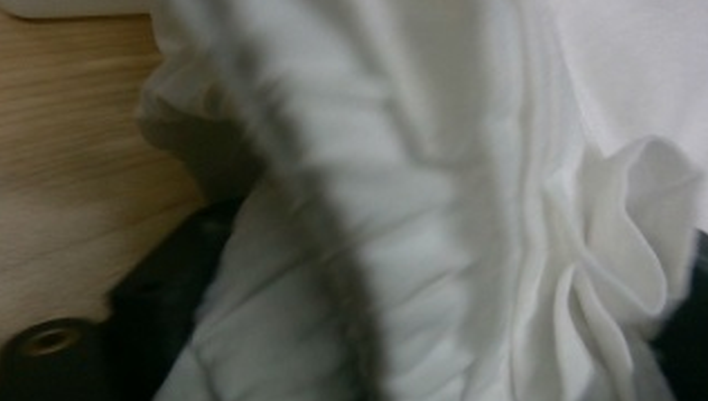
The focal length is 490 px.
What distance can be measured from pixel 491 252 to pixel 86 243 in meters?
0.075

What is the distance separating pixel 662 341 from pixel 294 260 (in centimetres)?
5.7

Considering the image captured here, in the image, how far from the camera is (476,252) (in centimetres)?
6.5

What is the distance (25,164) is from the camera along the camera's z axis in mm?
96

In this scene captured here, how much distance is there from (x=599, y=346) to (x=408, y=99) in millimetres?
46

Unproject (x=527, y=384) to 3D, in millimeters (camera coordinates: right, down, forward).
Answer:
(26, 27, 69)

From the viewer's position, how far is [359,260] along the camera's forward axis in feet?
0.220

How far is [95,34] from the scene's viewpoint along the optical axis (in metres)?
0.112

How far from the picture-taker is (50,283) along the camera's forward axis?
0.292 feet

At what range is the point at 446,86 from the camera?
6.7 cm

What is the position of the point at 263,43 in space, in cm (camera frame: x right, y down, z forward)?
(-1.2, -2.2, 6.9)

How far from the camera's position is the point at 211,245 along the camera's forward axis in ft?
0.255

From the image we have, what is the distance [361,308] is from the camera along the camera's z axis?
6.7cm

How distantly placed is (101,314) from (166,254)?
0.086ft

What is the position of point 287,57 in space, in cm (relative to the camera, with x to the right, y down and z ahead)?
(-0.9, -2.0, 6.8)

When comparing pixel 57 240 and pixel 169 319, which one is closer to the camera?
pixel 169 319

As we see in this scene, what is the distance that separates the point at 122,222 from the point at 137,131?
0.021m

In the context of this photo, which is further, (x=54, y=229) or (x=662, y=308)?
(x=54, y=229)

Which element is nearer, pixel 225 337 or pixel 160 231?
pixel 225 337

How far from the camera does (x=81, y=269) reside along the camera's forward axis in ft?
0.301

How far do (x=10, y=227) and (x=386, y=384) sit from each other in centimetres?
7.4
